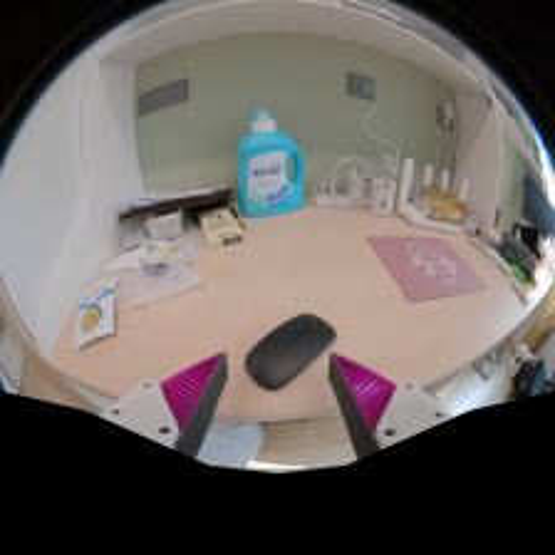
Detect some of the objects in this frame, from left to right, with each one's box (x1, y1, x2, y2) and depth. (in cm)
1. clear plastic bag: [92, 225, 206, 312], 32.2 cm
2. white snack packet: [121, 225, 149, 253], 42.5 cm
3. white snack packet: [141, 243, 183, 270], 33.7 cm
4. white snack packet: [146, 211, 188, 240], 42.5 cm
5. small beige box: [198, 208, 243, 248], 43.6 cm
6. blue detergent bottle: [238, 109, 305, 218], 49.4 cm
7. black computer mouse: [245, 315, 337, 389], 21.4 cm
8. coiled white cable: [312, 97, 399, 208], 61.3 cm
9. pink mouse pad: [367, 235, 486, 302], 35.8 cm
10. white plastic bottle: [372, 159, 396, 216], 51.4 cm

